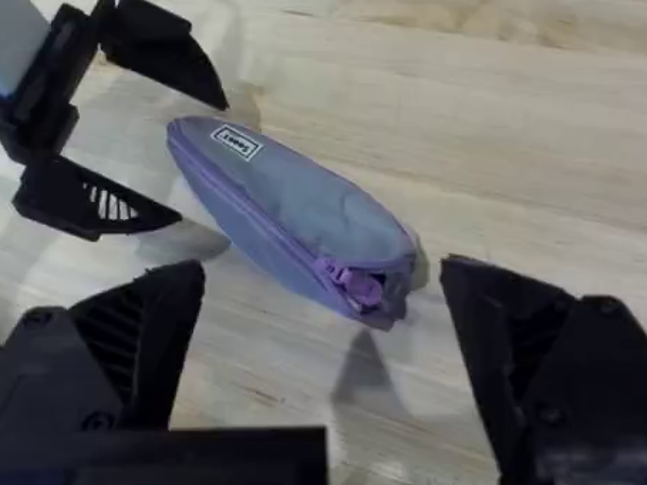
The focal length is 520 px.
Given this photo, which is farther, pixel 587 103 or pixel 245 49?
pixel 245 49

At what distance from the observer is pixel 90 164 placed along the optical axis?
503 mm

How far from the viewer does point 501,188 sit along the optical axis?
406 mm

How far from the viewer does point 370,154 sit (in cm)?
43.7

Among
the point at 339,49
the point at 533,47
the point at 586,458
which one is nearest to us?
the point at 586,458

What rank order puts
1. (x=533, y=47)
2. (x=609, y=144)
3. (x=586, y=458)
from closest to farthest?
(x=586, y=458) < (x=609, y=144) < (x=533, y=47)

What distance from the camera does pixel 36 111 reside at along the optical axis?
1.076 feet

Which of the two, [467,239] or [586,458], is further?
[467,239]

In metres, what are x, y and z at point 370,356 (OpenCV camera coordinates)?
(0.036, 0.087, 0.400)

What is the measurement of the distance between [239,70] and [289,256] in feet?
0.737

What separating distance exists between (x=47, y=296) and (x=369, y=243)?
31.7cm

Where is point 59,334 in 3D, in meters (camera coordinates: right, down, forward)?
(-0.069, 0.024, 0.136)

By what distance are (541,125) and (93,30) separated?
0.337 m

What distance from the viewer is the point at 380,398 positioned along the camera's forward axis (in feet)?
1.282

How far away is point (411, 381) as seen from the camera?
15.30 inches

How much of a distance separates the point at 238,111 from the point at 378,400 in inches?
11.07

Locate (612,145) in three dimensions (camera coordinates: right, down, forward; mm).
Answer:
(218, -73, 394)

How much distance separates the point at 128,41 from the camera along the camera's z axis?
0.369m

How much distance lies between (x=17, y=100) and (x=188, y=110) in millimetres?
184

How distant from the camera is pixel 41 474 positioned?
0.320 feet

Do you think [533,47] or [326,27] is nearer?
[533,47]

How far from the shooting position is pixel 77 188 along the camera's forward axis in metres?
0.346

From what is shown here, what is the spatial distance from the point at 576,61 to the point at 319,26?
0.223 metres
